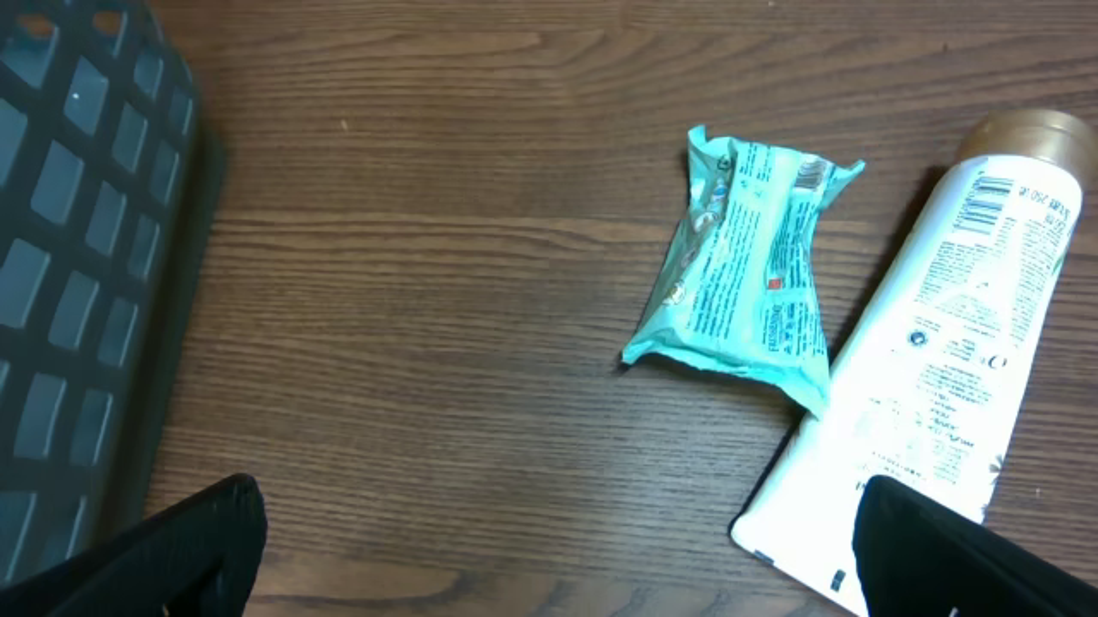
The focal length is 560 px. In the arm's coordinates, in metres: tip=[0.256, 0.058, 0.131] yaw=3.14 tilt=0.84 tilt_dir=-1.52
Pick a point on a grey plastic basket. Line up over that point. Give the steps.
Grey plastic basket: at (112, 161)
Spot straight below the gripper: (570, 522)
Gap right in the image ≈ -0.167 m
Gap up in the image ≈ 0.122 m
Image right, in the arm's axes = (cos(yaw), sin(yaw)) = (cos(3.14), sin(3.14)) = (-1.000, 0.002)
Image up, in the arm's axes = (-sin(yaw), cos(yaw)) = (-0.002, -1.000)
Move = gap right × image right + gap up × image up = -0.167 × (-1.000, 0.002) + 0.122 × (-0.002, -1.000) = (0.167, -0.122) m
New position = tip + move = (0.256, 0.058) + (0.167, -0.122) = (0.423, -0.064) m
Distance to move = √(0.167² + (-0.122)²) = 0.207 m
Already lined up (within 0.02 m)? 0.207 ≥ 0.02, so no
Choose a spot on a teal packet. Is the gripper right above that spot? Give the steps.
Teal packet: at (729, 323)
Spot straight below the gripper: (570, 522)
Gap right in the image ≈ 0.063 m
Gap up in the image ≈ 0.073 m
Image right, in the arm's axes = (cos(yaw), sin(yaw)) = (cos(3.14), sin(3.14)) = (-1.000, 0.002)
Image up, in the arm's axes = (-sin(yaw), cos(yaw)) = (-0.002, -1.000)
Move = gap right × image right + gap up × image up = 0.063 × (-1.000, 0.002) + 0.073 × (-0.002, -1.000) = (-0.063, -0.073) m
New position = tip + move = (0.256, 0.058) + (-0.063, -0.073) = (0.193, -0.015) m
Distance to move = √((-0.063)² + (-0.073)²) = 0.096 m
Lined up (within 0.02 m)? 0.096 ≥ 0.02, so no
